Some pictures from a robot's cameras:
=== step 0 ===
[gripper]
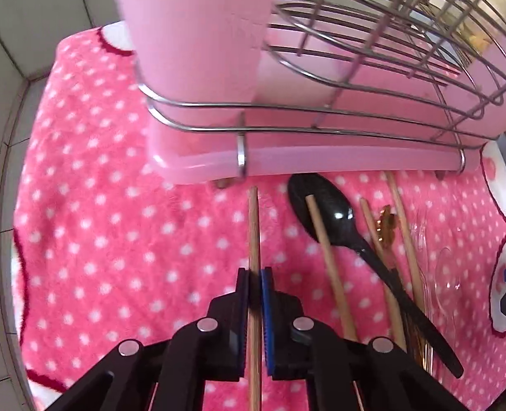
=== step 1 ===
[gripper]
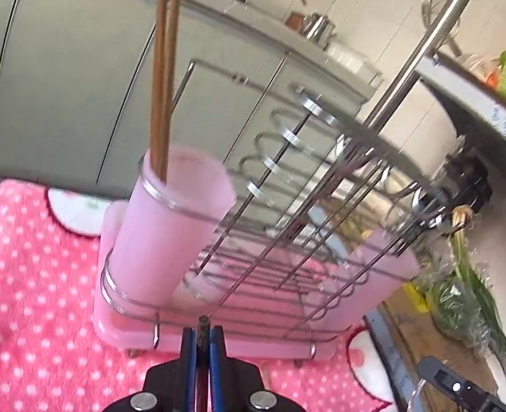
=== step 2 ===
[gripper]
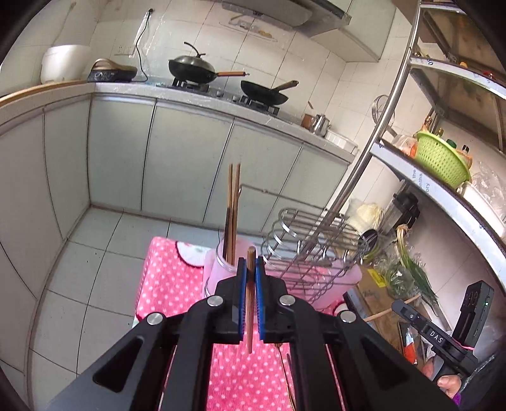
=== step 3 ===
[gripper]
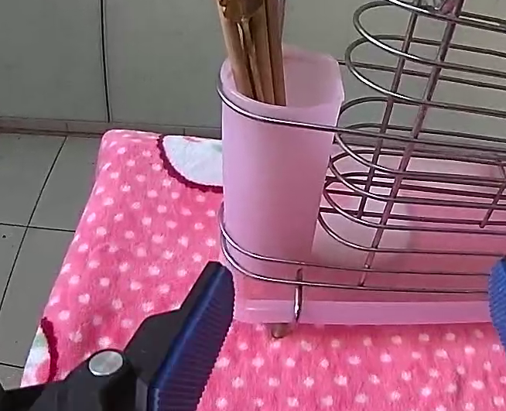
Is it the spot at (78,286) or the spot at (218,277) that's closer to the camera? The spot at (218,277)
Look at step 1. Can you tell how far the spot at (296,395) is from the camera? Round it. Around 0.31 m
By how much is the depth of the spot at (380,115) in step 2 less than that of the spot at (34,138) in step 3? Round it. 0.70 m
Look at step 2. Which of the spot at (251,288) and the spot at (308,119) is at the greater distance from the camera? The spot at (308,119)
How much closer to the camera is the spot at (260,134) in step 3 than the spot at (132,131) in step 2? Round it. 0.56 m
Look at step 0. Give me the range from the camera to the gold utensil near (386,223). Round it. Around 0.14 m
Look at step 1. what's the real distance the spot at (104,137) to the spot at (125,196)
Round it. Around 0.26 m
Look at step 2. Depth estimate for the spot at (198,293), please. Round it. Around 0.36 m
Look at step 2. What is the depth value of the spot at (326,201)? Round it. Around 1.28 m
